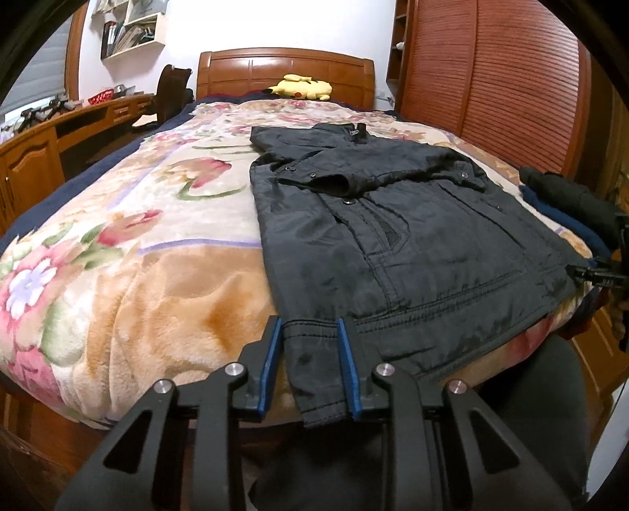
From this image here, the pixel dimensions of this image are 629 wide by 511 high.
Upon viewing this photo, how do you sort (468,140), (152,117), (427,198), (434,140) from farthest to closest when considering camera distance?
(152,117), (468,140), (434,140), (427,198)

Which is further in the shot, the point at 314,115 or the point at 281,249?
the point at 314,115

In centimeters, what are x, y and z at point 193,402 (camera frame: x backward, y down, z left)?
(-6.1, 4.5, 3.8)

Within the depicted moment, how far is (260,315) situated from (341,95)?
2.067 meters

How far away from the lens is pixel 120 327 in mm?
109

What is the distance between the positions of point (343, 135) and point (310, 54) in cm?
159.9

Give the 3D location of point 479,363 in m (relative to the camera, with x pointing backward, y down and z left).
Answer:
(-0.133, 0.074, -0.121)

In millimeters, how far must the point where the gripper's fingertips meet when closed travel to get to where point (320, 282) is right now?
25

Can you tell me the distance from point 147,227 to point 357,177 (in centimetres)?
24.3

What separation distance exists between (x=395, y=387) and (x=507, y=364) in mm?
176

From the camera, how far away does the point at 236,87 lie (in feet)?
4.724

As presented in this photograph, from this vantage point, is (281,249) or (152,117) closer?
(281,249)

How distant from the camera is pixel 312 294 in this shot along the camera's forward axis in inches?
5.27

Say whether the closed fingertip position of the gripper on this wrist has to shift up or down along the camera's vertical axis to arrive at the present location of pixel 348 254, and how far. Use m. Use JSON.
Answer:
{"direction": "up", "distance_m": 0.040}

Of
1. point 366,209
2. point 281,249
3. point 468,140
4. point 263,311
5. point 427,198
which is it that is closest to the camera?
point 263,311

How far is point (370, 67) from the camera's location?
1.564 m

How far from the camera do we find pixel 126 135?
3.537ft

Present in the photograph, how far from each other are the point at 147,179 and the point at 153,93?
1.925m

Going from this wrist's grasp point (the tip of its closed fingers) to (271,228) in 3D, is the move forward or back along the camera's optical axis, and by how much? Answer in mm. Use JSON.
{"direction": "forward", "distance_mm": 57}

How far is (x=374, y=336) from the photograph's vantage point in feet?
0.411

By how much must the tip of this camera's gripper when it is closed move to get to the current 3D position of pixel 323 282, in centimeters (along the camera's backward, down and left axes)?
(-1.2, -2.3, -0.7)

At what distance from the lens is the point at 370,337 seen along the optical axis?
124 millimetres

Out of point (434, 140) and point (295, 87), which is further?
point (295, 87)

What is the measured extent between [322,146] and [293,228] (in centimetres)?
32.6

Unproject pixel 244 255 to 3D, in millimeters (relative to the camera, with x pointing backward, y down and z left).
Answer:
(-170, -4, 49)

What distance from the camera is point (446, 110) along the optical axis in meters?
1.074

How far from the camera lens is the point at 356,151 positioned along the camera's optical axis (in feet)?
1.228
